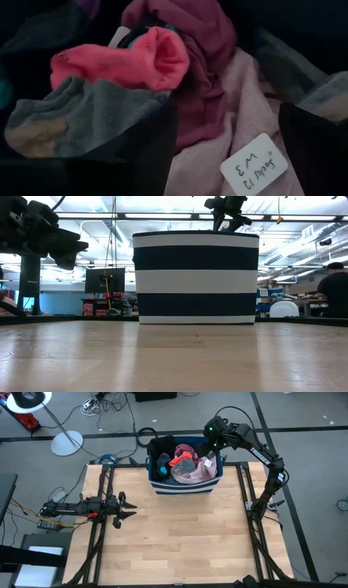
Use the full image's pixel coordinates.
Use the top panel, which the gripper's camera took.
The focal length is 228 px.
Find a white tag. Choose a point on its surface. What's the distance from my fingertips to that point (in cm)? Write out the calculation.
Where the fingertips would meet: pixel (228, 112), depth ≈ 10.9 cm
White tag: pixel (255, 167), depth ≈ 18.0 cm
Forward = object depth - fingertip depth = 18.0 - 10.9 = 7.1 cm
Right of the fingertips ≈ 2.9 cm
Down from the fingertips ≈ 5.6 cm
Straight-line distance = √(forward² + right² + down²) = √(7.1² + 2.9² + 5.6²) = 9.5 cm
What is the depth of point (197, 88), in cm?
20.5
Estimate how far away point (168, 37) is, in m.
0.202
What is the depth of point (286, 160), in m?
0.185
